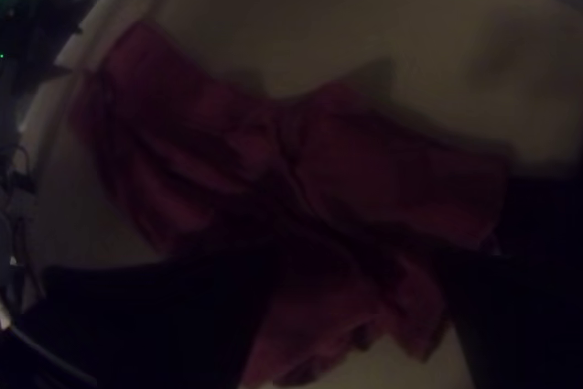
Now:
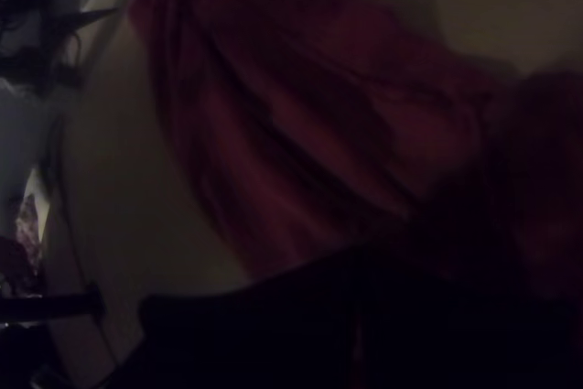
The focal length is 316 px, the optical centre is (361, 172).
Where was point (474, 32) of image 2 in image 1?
[285, 83]
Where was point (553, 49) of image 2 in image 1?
[336, 74]
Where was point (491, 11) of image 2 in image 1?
[295, 65]
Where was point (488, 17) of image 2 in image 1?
[293, 70]
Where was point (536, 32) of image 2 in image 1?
[324, 68]
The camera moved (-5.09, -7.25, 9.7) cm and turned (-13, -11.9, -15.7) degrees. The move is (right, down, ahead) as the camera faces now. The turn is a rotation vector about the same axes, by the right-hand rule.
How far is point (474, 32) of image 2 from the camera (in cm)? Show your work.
Same point in image 1: (285, 83)
Lens distortion: too large to triangulate
Depth by eye ~ 17.3 cm
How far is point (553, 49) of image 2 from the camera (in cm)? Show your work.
Same point in image 1: (336, 74)
Lens distortion: too large to triangulate
Depth by eye ~ 15.6 cm
